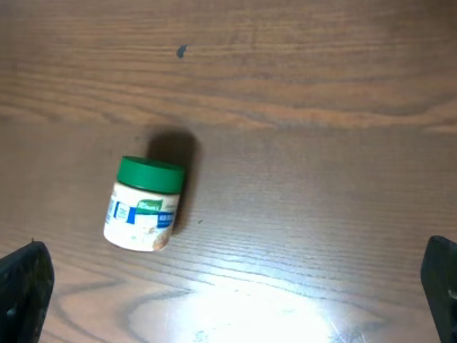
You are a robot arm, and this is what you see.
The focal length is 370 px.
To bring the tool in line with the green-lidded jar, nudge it left.
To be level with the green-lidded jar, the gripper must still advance 0.230 m.
